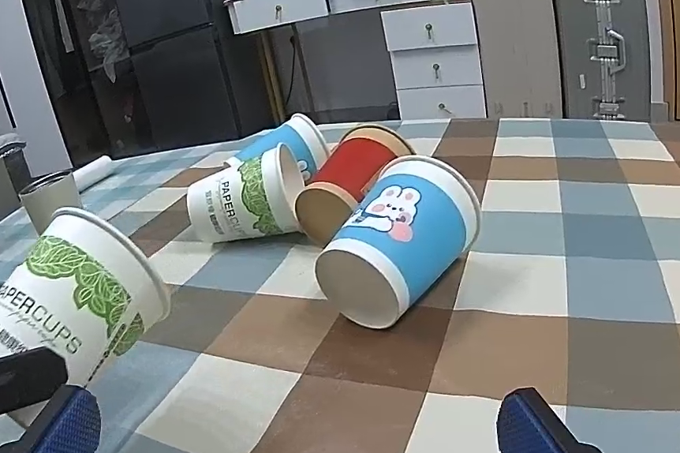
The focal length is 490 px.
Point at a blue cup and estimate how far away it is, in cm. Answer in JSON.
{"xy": [418, 217], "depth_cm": 25.2}
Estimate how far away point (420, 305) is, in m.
0.273
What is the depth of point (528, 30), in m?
1.403
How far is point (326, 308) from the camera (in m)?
0.292
